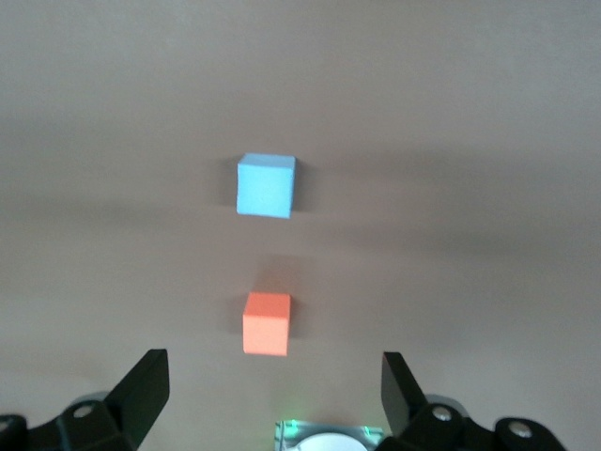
[INFO] the orange block seen at column 266, row 319 fingertip range (centimetres): 33.7
[INFO] side shift to align with the blue block seen at column 266, row 176 (centimetres; positive means right): -2.8
[INFO] the blue block seen at column 266, row 176 along-axis offset from the fingertips (centimetres): 25.9
